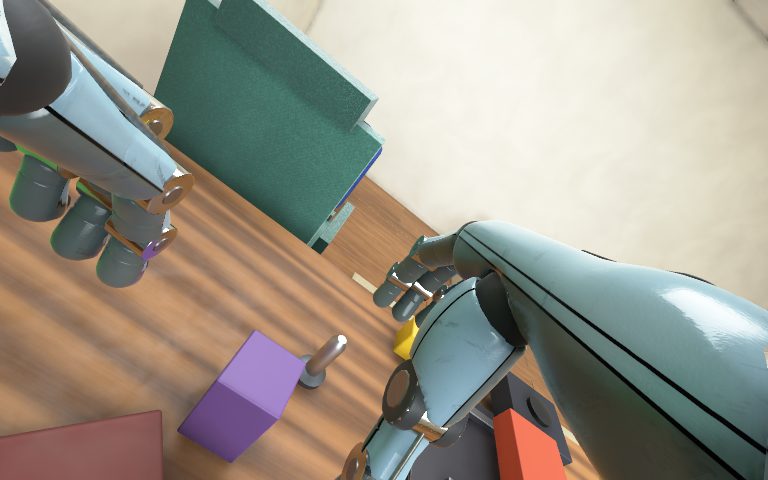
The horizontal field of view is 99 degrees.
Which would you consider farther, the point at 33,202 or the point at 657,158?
the point at 657,158

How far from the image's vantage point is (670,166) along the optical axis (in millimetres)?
2723

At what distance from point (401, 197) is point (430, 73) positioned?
110.4 centimetres

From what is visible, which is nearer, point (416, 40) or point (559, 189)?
point (416, 40)

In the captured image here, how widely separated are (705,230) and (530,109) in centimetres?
189.8

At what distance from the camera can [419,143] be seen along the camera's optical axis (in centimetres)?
298.2

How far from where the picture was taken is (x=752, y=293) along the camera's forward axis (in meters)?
3.064

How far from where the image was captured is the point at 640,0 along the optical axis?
2.306 meters

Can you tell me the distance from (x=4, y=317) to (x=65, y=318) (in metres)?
0.038

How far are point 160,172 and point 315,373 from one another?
37.5 centimetres

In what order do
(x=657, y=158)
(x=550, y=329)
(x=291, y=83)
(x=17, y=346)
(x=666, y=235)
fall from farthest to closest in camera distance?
(x=666, y=235)
(x=657, y=158)
(x=291, y=83)
(x=17, y=346)
(x=550, y=329)

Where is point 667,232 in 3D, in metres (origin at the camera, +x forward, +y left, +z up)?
(2.955, -2.533, 0.067)

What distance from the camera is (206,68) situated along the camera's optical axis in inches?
23.91

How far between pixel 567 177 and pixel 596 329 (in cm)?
328.6

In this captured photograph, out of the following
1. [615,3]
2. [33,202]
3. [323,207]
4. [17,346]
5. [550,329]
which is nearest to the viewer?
[550,329]

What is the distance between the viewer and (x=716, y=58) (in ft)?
7.787

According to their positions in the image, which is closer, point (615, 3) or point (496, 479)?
point (496, 479)

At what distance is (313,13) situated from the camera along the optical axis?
8.718ft

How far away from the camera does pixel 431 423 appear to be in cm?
10.9

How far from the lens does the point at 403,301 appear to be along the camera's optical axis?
24.2cm

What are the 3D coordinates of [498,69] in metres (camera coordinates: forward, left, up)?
(2.630, -0.910, 1.355)

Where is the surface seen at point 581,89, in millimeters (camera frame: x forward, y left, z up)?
(2594, -1549, 1180)

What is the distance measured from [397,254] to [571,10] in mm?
2171
